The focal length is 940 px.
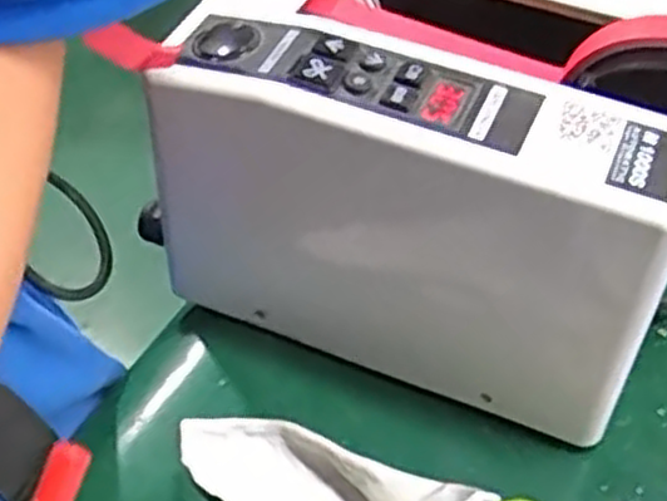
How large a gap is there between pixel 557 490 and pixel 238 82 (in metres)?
0.217

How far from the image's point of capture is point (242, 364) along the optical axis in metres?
0.436

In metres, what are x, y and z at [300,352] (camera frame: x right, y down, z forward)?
(-0.015, 0.047, 0.435)

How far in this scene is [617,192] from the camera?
30.4 cm

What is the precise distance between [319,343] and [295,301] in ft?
0.085

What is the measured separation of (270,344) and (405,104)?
0.496 ft

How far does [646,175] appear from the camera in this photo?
0.310 meters

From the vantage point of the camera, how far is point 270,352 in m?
0.437

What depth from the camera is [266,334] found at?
437 mm

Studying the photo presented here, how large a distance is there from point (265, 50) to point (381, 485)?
0.176 m

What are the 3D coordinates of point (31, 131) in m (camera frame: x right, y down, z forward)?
(-0.098, -0.039, 0.310)

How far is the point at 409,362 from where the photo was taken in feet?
1.420

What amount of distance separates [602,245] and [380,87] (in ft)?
0.444

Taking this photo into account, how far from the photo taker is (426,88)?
1.116 feet

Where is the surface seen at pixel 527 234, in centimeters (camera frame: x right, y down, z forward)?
(9.1, -0.8, 43.8)

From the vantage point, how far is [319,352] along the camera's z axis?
43.2 cm

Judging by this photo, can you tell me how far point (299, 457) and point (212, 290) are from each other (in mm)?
95

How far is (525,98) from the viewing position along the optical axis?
13.78 inches
